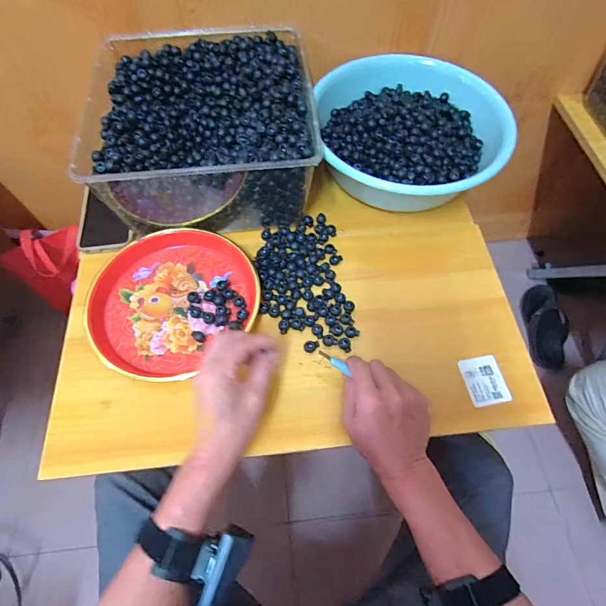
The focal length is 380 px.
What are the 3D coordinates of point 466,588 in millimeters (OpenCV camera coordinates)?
(138, 241, 320)

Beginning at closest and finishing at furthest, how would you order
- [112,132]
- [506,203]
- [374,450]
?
[374,450], [112,132], [506,203]

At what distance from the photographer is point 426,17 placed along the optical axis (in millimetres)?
548

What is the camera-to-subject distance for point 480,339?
0.491m

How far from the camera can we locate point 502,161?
495mm

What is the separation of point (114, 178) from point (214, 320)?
203 millimetres

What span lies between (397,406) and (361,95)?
0.489m

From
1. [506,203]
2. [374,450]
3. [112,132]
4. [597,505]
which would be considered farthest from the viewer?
[506,203]

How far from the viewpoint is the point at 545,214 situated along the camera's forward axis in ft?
3.302

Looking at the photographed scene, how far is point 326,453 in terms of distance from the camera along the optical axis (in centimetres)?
85.7

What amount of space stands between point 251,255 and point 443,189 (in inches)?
11.04

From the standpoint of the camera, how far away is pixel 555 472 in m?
0.828

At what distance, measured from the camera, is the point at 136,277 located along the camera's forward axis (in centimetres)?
52.5

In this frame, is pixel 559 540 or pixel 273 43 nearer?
pixel 273 43

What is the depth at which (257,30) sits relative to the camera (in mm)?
538

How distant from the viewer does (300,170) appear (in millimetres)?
463

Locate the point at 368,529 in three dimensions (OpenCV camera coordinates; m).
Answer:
(0.132, 0.459, 0.767)

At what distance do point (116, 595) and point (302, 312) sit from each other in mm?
333

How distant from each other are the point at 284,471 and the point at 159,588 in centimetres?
57.6

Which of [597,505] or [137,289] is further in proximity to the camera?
[597,505]

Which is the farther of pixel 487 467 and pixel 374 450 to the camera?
pixel 487 467

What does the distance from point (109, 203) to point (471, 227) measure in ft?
1.631

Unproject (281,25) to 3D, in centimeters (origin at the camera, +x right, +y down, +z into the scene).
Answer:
(-3.0, -38.6, 52.6)
